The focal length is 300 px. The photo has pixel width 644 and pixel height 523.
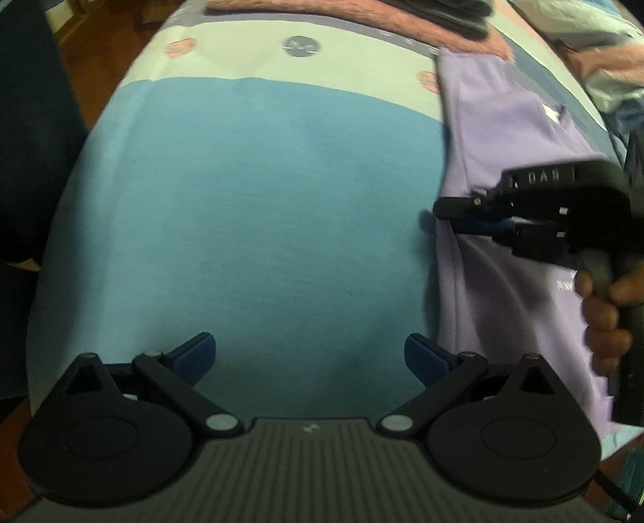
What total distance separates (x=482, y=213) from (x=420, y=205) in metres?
0.059

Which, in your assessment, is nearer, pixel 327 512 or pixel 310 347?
pixel 327 512

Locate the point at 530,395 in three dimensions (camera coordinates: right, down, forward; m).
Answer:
(0.057, 0.035, 0.059)

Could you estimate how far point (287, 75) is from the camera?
10.27 inches

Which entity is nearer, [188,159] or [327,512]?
[327,512]

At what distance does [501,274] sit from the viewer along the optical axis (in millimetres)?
233

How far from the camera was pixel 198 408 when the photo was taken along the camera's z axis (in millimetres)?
65

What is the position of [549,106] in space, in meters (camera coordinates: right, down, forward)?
(0.407, -0.279, 0.346)

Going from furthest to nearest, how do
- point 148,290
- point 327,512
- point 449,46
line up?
point 449,46 > point 148,290 > point 327,512

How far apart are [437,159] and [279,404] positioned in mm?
251

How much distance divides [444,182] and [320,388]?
20.7cm

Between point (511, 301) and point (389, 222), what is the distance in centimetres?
13.4

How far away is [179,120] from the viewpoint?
24.3 centimetres

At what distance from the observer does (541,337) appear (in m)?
0.228

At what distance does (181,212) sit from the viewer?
0.225 m

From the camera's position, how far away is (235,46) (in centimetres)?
27.0

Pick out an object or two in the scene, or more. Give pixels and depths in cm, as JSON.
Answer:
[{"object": "blue bedsheet", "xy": [250, 209], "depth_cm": 23.0}]

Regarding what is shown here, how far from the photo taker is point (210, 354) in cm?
12.6
